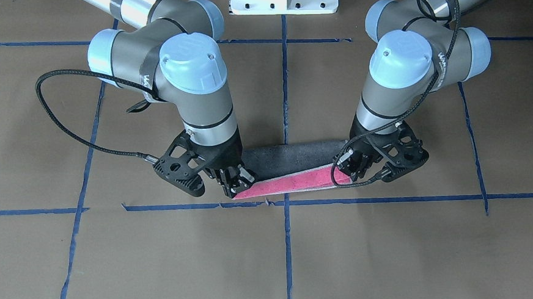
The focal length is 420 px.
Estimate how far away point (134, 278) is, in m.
0.765
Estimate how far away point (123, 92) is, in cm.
92.1
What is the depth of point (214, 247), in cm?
79.1
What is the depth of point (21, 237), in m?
0.785
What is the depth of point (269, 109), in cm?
92.1
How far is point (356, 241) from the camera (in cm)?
80.8
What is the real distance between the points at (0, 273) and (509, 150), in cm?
101.4
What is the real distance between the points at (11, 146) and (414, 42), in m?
0.817
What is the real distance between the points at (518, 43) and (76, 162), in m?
1.026
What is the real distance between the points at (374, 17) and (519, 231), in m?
0.503
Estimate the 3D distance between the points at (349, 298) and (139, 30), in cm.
56.0
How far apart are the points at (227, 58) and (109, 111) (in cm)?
28.0
